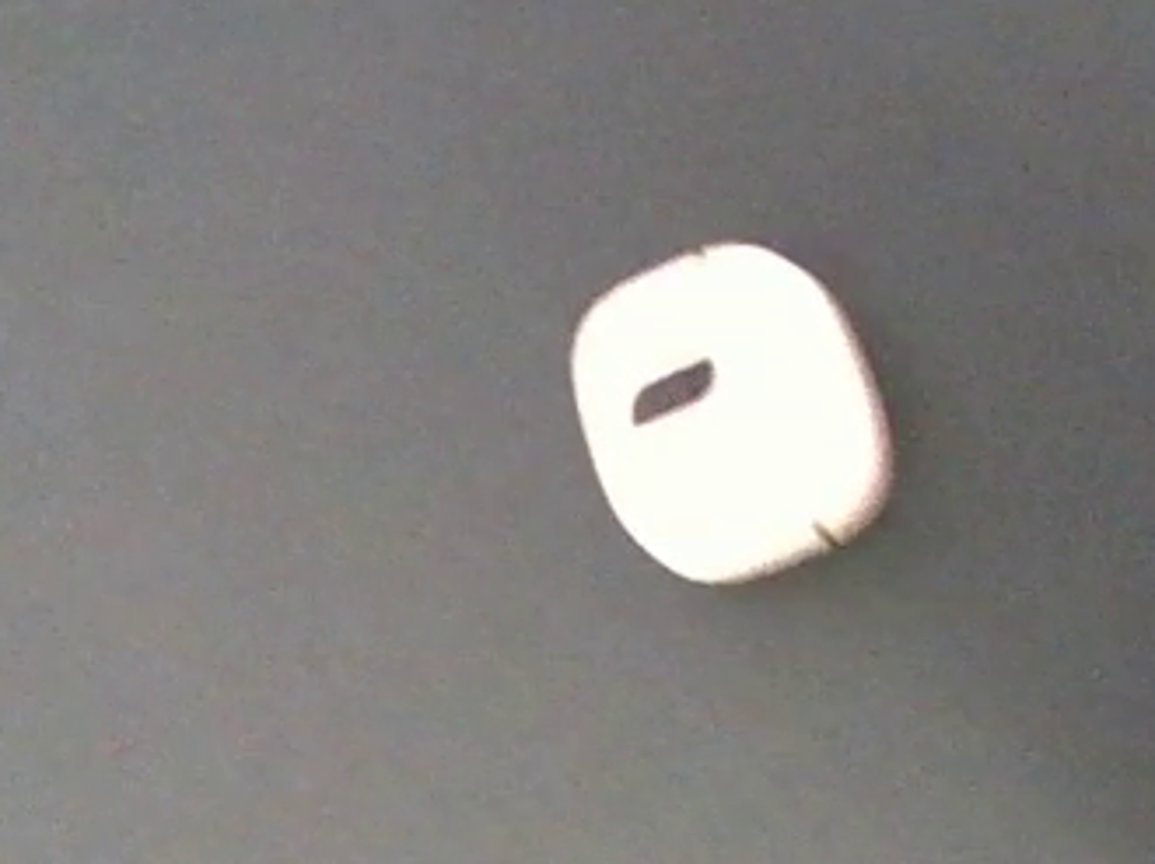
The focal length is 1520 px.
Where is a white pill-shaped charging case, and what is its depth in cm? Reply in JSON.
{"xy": [719, 369], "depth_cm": 25.2}
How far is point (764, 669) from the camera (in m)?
0.250
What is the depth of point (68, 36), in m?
0.364
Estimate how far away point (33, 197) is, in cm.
34.8
